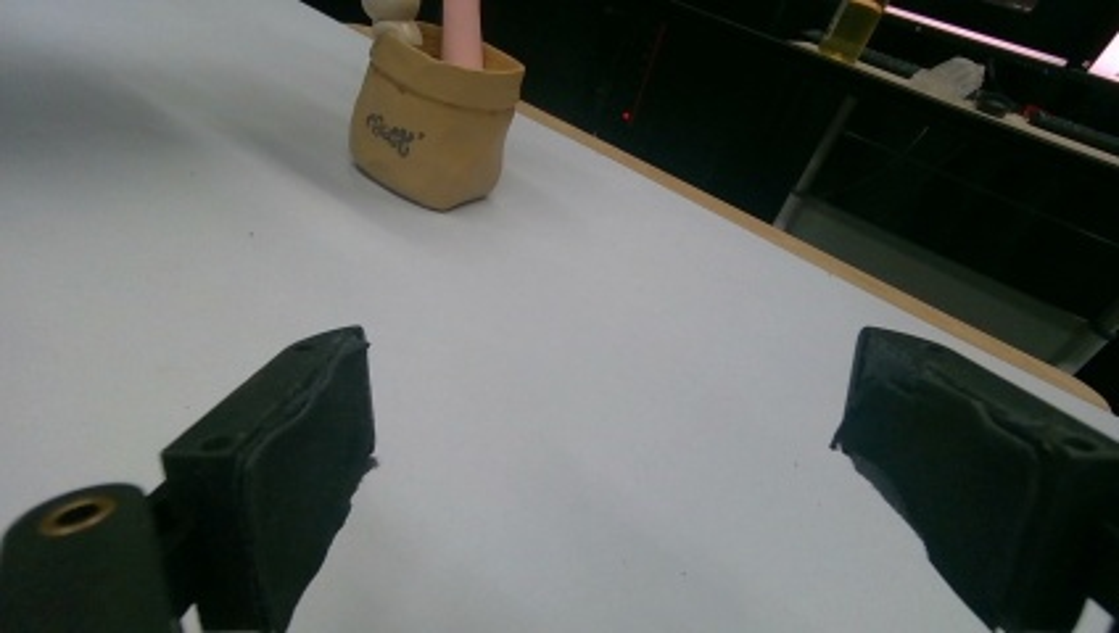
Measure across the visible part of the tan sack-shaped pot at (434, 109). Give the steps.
True size ≈ 7.7 cm
Edge pixels: (360, 96), (505, 137)
Size in pixels = √((505 − 360)² + (137 − 96)²) = 151 px
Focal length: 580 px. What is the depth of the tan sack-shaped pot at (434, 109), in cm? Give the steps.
Depth = focal length × true size ÷ size in pixels = 580 × 7.7 ÷ 151 = 29.6 cm
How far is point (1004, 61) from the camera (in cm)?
128.0
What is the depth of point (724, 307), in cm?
31.3
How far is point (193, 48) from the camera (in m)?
0.405
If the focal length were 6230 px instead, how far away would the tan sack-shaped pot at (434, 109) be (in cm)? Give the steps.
Depth = focal length × true size ÷ size in pixels = 6230 × 7.7 ÷ 151 = 317.7 cm
